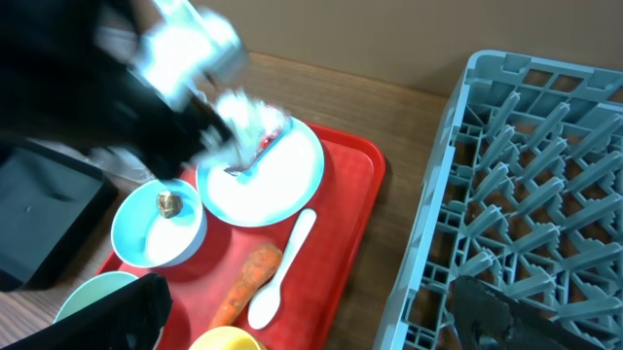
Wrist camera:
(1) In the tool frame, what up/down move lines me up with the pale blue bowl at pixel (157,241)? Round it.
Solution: down by 19 cm
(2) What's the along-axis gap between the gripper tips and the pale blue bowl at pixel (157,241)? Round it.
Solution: 28 cm
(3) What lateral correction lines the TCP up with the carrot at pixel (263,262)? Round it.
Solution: left by 5 cm
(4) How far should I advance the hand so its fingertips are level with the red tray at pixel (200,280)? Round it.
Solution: 23 cm
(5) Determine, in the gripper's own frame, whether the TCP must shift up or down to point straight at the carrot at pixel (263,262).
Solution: down
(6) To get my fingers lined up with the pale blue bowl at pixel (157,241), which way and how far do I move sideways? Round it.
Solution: left by 21 cm
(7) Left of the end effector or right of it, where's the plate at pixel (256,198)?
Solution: left
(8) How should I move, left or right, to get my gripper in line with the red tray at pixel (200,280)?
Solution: left
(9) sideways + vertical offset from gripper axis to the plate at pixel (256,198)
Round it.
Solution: left by 7 cm / down by 14 cm
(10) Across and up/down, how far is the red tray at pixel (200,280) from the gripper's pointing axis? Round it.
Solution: left by 14 cm / down by 22 cm
